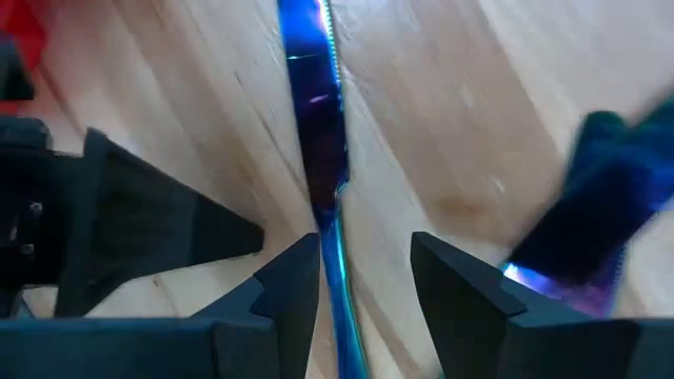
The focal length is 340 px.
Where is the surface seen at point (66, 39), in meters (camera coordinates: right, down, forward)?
(-0.144, -0.080, 0.180)

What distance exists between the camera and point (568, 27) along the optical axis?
86 mm

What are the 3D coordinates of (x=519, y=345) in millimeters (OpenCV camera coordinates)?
(30, 25, 56)

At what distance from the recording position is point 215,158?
156 mm

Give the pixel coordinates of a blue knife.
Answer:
[317,158]

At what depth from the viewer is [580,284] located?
0.10 m

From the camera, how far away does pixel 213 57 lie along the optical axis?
13.9 centimetres

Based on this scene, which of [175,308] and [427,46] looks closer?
[427,46]

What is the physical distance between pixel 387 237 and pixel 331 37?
73 mm

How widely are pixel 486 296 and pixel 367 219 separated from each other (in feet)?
0.22

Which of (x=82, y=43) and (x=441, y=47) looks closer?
(x=441, y=47)

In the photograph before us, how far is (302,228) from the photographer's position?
0.14 metres

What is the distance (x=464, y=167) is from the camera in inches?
4.22

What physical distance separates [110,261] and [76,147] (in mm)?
141

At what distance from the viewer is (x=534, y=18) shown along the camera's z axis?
0.09m

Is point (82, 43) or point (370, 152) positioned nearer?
point (370, 152)

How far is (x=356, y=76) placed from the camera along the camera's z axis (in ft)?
0.38

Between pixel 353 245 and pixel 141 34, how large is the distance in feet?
0.44
